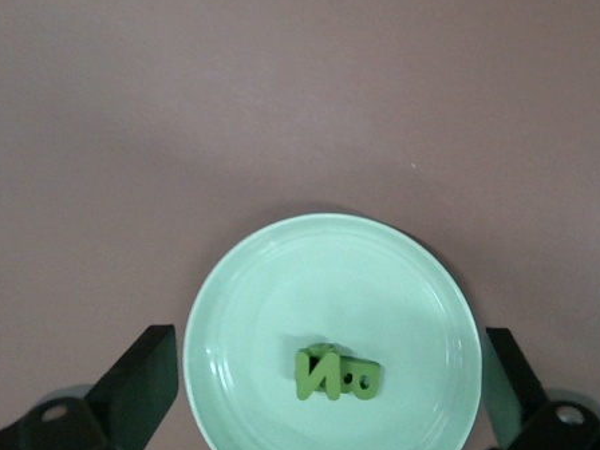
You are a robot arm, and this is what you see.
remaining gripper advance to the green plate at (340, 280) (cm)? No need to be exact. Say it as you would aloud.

Twenty centimetres

